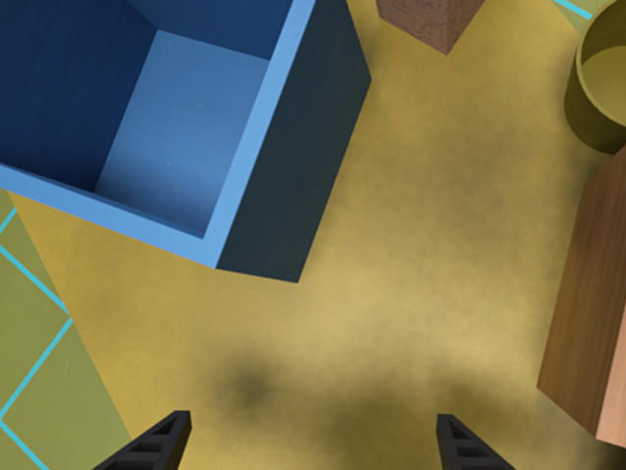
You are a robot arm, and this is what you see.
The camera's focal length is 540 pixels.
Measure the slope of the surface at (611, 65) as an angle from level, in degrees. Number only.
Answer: 0
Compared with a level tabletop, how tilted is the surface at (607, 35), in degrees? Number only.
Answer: 84
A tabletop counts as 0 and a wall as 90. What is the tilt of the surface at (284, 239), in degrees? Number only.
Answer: 90
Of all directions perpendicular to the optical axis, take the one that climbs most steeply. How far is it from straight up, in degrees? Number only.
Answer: 74
